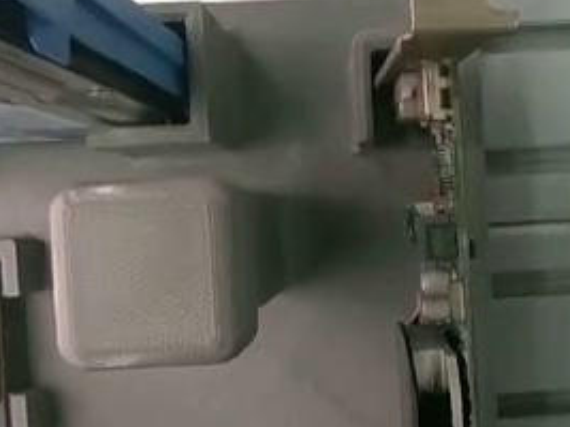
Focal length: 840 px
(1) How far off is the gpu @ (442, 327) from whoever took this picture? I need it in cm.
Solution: 19.8 cm
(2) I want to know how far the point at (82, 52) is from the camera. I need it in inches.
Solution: 6.6 in
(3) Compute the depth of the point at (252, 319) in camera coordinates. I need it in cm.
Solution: 14.1 cm
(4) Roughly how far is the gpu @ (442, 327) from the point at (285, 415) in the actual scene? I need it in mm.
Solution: 91 mm
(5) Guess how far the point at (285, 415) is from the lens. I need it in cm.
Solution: 27.2 cm
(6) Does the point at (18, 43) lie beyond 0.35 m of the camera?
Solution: no
